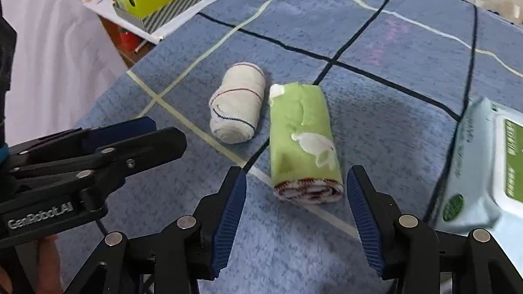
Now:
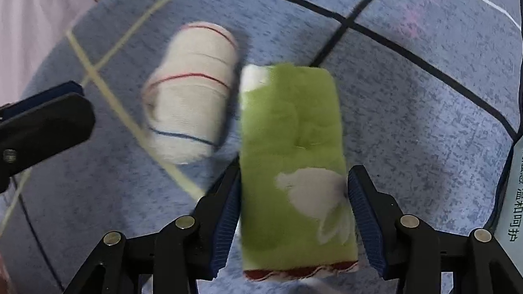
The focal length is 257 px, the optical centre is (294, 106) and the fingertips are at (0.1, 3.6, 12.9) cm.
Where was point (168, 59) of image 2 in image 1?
[224, 82]
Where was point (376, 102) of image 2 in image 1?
[352, 106]
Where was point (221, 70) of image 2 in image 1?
[257, 88]
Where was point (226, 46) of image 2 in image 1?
[259, 75]
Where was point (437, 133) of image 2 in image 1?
[393, 120]
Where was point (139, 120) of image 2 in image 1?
[200, 125]
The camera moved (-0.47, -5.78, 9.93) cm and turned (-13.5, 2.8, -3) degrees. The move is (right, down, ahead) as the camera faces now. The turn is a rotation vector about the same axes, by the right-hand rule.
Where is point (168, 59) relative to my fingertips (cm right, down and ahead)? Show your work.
In image 1: (224, 82)
Lens distortion: significant, but it mostly cancels in the depth
With the camera's turn undone = (224, 82) rotated by (13.5, -2.8, 3) degrees = (209, 13)
Parallax in y = 13 - 59 = -46 px
Pixels from centre = 13 - 106 = -93 px
Depth = (focal length · move down - pixels from centre · move ahead) / parallax = (257 · (-5.78) - (-93) · 9.93) / (-46) = (-1485.46 - (-923.49)) / (-46) = -561.97 / (-46) = 12.2 cm
Right of the camera ≈ -6.6 cm
Down from the camera ≈ -2.5 cm
Offset = (right, down, depth) - fingertips = (-6.6, -2.5, 12.2) - (0.1, 3.6, 12.9) = (-6.7, -6.1, -0.7) cm
Between the fingers? no
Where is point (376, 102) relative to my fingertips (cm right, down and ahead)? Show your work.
In image 1: (352, 106)
Lens distortion: small
With the camera's turn undone = (352, 106) rotated by (13.5, -2.8, 3) degrees = (342, 47)
Parallax in y = 47 - 102 = -55 px
Pixels from centre = 47 - 106 = -59 px
Depth = (focal length · move down - pixels from centre · move ahead) / parallax = (257 · (-5.78) - (-59) · 9.93) / (-55) = (-1485.46 - (-585.87)) / (-55) = -899.59 / (-55) = 16.4 cm
Right of the camera ≈ 5.5 cm
Down from the camera ≈ -0.2 cm
Offset = (right, down, depth) - fingertips = (5.5, -0.2, 16.4) - (0.1, 3.6, 12.9) = (5.4, -3.8, 3.5) cm
Between the fingers? no
